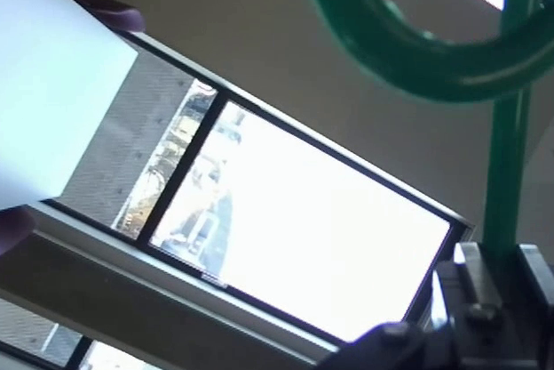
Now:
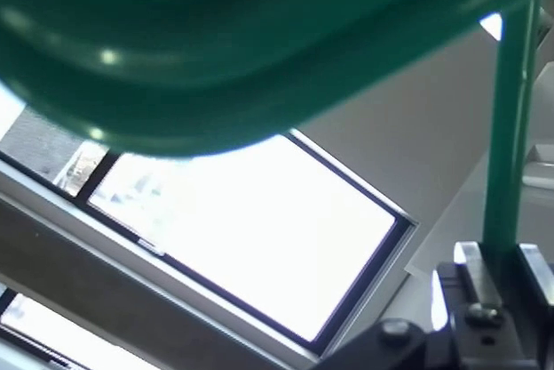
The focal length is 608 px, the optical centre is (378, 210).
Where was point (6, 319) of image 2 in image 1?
[85, 367]
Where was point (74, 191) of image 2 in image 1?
[134, 236]
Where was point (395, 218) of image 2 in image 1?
[450, 223]
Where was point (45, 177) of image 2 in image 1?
[107, 225]
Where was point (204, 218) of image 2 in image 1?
[262, 246]
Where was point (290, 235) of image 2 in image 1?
[348, 253]
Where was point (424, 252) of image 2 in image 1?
hidden
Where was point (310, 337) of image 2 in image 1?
hidden
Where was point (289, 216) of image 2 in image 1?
[345, 234]
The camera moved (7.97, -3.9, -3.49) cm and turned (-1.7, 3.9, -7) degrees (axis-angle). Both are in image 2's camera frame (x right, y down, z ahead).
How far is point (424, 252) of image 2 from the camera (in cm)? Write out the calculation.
Same point in image 1: hidden, so can't triangulate
Depth by eye ≈ 250.4 cm
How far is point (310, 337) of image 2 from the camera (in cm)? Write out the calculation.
Same point in image 1: hidden, so can't triangulate
Depth by eye ≈ 372.5 cm
